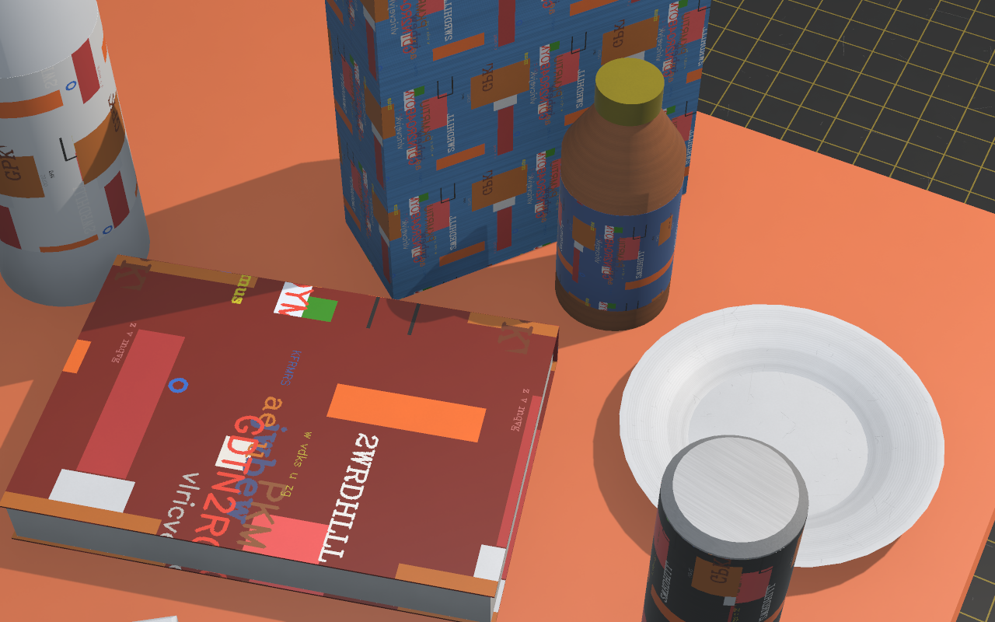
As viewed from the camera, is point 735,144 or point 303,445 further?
point 735,144

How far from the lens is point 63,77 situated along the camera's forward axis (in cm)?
72.7

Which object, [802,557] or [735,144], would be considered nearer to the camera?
[802,557]

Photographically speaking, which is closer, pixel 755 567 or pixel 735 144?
pixel 755 567

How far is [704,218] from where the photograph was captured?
86.8 cm

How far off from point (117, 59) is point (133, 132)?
6.1 centimetres

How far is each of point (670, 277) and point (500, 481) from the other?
15.1 centimetres

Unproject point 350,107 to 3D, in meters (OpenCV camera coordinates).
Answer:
(-0.068, -0.094, 0.776)

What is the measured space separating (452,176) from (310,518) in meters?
0.175

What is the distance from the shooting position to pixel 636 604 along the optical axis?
72.2 centimetres

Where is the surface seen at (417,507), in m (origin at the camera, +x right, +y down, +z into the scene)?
(-0.034, 0.084, 0.722)

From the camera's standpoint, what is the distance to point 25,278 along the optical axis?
2.679 ft

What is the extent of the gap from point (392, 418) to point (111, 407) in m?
0.126

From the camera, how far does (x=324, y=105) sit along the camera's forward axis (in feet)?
3.023

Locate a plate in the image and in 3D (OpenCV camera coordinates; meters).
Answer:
[799, 409], at (0.141, 0.046, 0.785)

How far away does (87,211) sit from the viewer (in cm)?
78.6

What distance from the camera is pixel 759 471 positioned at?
605 millimetres

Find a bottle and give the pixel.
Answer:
(619, 201)

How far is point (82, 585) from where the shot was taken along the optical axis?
727mm
